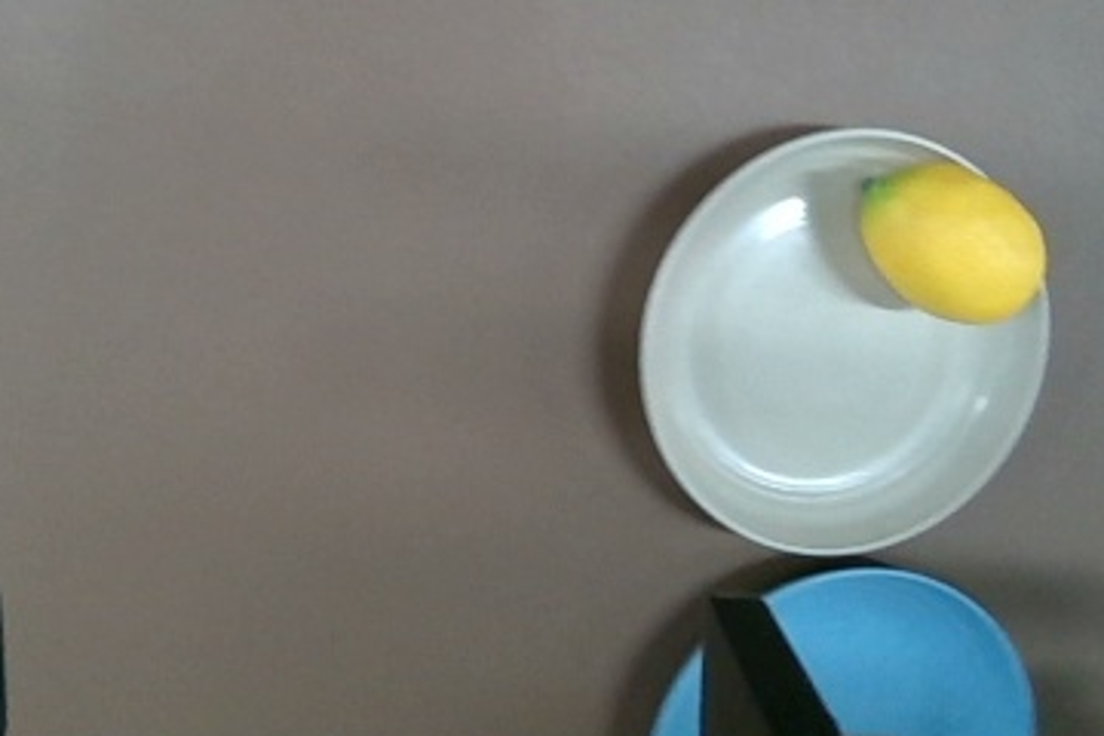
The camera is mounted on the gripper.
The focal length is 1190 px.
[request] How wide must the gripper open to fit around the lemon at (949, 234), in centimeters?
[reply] about 7.4 centimeters
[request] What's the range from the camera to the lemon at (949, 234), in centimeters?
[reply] about 49.8 centimeters
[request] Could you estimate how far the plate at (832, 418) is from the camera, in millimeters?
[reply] about 556 millimeters
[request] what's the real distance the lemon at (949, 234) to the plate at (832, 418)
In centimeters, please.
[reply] about 10.9 centimeters
